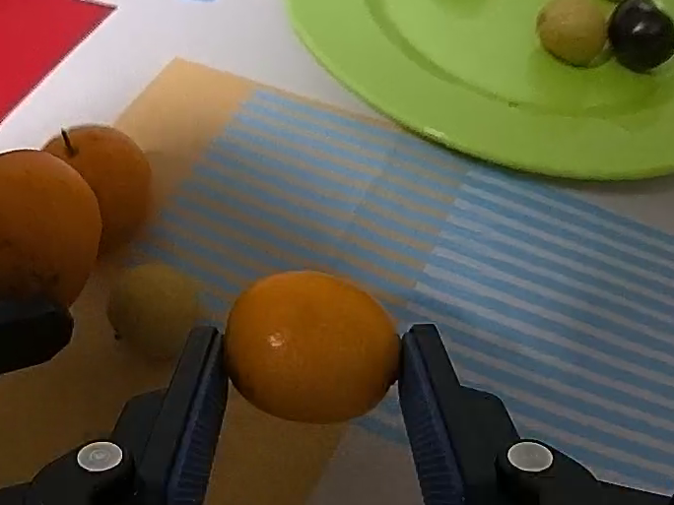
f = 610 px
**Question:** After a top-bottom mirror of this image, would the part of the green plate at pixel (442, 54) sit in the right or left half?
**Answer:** Right

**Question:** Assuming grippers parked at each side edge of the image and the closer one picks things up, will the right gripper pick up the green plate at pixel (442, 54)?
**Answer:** Yes

